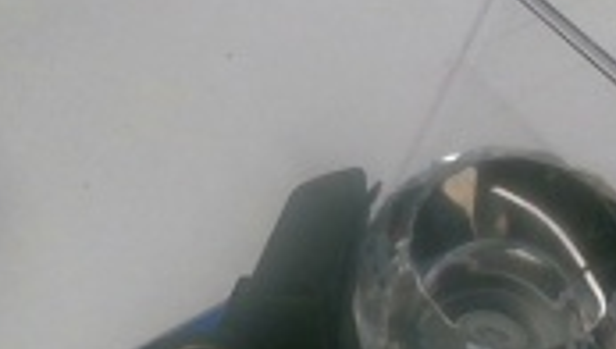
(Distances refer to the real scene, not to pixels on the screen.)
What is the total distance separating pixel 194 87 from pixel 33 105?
0.177 feet

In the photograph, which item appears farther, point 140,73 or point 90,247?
point 140,73

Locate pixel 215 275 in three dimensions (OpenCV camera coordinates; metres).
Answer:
(-0.027, 0.031, 0.242)

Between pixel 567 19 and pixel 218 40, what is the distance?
0.461 feet

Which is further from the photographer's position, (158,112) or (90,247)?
(158,112)

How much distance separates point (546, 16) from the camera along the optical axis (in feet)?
1.00

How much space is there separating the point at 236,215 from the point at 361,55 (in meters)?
0.09

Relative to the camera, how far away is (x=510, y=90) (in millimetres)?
288

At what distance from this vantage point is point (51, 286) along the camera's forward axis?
24.2cm

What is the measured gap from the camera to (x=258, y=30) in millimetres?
310

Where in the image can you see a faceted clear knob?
(507, 290)

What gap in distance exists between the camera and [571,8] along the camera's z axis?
318mm

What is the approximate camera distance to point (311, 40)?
306 mm

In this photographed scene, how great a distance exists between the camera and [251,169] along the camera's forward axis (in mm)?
267

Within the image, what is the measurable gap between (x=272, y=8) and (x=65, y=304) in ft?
0.47

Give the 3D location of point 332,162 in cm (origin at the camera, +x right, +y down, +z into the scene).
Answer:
(0.9, -0.4, 26.7)

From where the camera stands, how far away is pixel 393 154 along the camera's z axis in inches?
10.61
